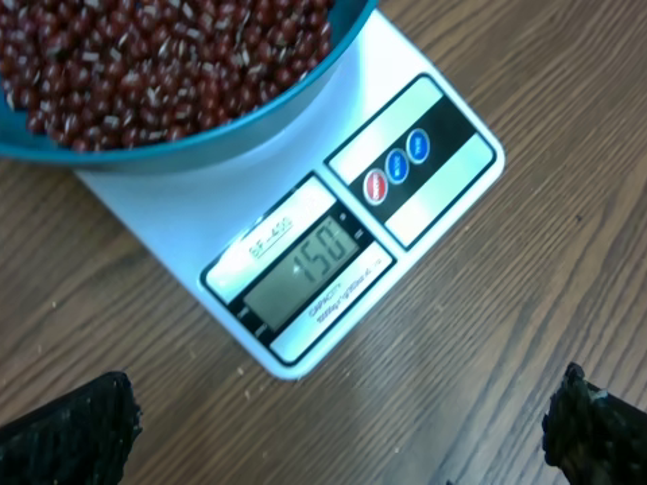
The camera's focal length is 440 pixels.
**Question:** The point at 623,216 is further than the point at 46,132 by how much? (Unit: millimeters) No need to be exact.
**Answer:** It's 61 millimeters farther away.

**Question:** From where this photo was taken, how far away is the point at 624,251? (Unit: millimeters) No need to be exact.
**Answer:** 219 millimeters from the camera.

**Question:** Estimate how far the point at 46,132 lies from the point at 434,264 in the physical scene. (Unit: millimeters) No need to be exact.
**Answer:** 169 millimeters or so.

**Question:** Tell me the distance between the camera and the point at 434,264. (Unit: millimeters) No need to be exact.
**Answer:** Looks like 213 millimeters.

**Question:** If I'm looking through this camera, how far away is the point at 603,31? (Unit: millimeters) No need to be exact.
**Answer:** Estimated at 239 millimeters.

